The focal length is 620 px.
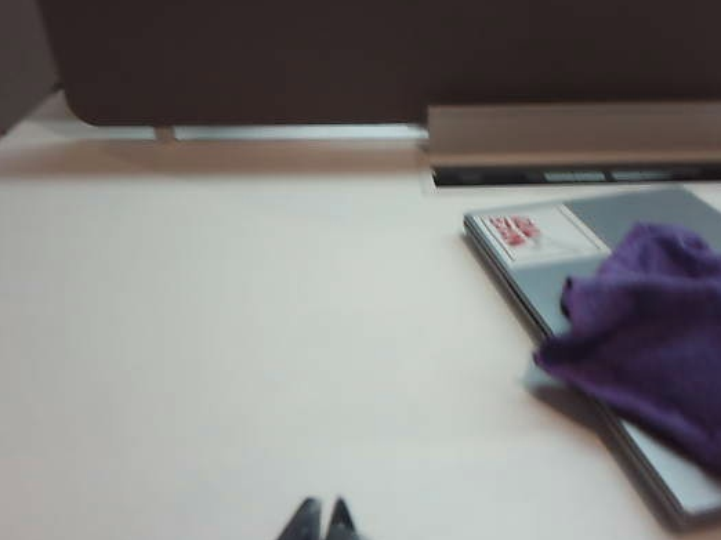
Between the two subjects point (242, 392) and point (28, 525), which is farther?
point (242, 392)

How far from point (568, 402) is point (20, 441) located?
0.337 metres

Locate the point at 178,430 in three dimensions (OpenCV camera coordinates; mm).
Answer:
(-110, 98, 388)

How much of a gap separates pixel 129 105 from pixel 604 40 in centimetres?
54.9

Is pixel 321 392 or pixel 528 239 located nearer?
pixel 321 392

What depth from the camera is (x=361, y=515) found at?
0.333 metres

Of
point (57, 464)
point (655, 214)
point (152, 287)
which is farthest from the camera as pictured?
point (655, 214)

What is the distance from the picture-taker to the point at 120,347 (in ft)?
1.495

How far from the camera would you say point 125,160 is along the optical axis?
739 millimetres

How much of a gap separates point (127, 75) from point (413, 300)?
1.481 feet

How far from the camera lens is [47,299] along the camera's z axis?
20.01 inches

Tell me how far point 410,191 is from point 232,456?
1.225ft

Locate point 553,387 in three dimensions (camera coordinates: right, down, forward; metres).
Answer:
(0.127, 0.078, 0.410)

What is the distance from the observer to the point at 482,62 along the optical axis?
2.338 ft

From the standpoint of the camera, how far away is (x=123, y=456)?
372mm

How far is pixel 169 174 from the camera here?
2.317 ft

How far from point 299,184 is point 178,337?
0.877ft

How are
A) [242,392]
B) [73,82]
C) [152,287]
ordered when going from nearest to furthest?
[242,392], [152,287], [73,82]

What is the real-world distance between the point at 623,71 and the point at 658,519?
0.554m

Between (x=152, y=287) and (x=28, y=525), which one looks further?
(x=152, y=287)

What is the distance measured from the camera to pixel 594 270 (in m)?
0.492

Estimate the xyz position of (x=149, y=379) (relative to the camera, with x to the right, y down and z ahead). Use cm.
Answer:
(-14.0, 7.3, 42.6)

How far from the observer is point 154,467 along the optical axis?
0.364m
